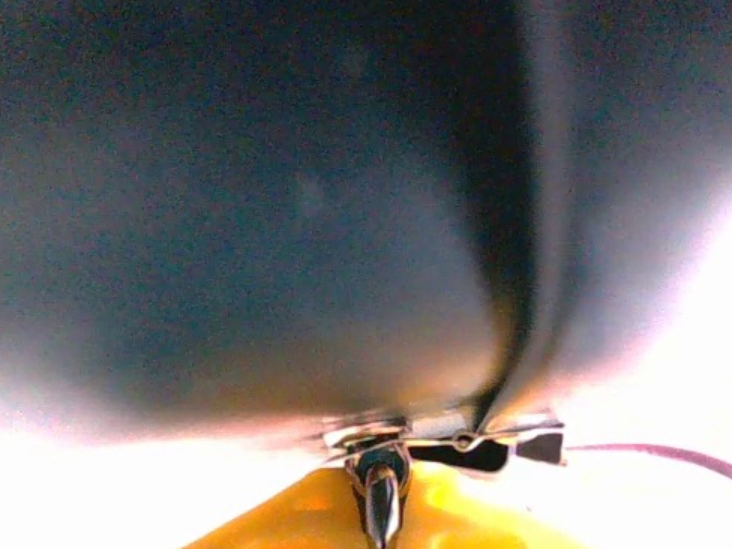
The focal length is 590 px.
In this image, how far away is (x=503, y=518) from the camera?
7.3cm

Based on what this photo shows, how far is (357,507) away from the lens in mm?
78

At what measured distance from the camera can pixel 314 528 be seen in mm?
72

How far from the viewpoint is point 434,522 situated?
0.07 m

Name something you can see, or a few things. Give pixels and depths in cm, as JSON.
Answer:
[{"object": "key", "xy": [380, 503], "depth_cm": 7.7}]

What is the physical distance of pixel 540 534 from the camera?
0.07m

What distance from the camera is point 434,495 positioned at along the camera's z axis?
0.08m
